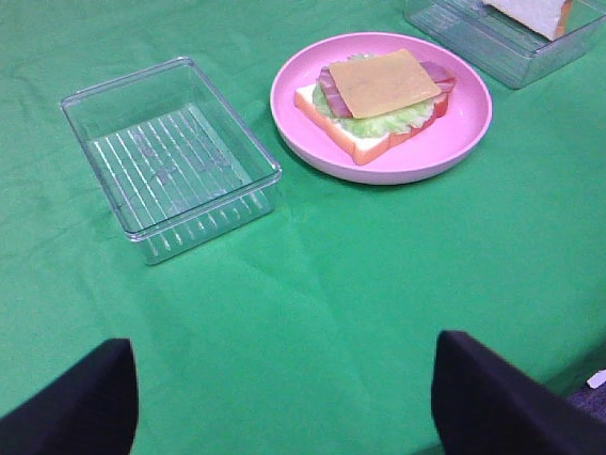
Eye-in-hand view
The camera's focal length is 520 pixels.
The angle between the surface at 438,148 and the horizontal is 6 degrees.
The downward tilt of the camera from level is 52 degrees.
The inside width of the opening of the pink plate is 0.200 metres.
